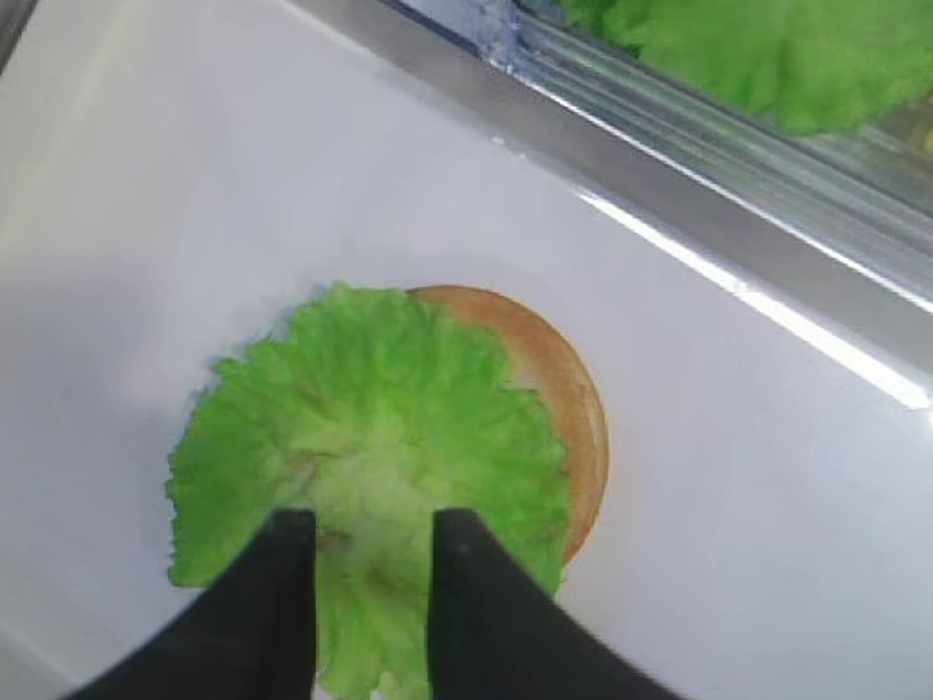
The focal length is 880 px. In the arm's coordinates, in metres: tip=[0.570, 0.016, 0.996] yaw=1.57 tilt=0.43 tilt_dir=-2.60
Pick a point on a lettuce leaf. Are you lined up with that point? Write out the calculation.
Lettuce leaf: at (376, 417)
Going straight down, the gripper lands at: (476, 479)
Offset right in the image ≈ -0.029 m
Offset up in the image ≈ 0.018 m
Image right, in the arm's axes = (cos(yaw), sin(yaw)) = (cos(1.57), sin(1.57)) = (0.001, 1.000)
Image up, in the arm's axes = (-sin(yaw), cos(yaw)) = (-1.000, 0.001)
Move = offset right × image right + offset up × image up = -0.029 × (0.001, 1.000) + 0.018 × (-1.000, 0.001) = (-0.018, -0.029) m
New position = tip + move = (0.570, 0.016) + (-0.018, -0.029) = (0.552, -0.013) m
Length of the move = √((-0.018)² + (-0.029)²) = 0.034 m
Lined up (within 0.02 m)? 0.034 ≥ 0.02, so no
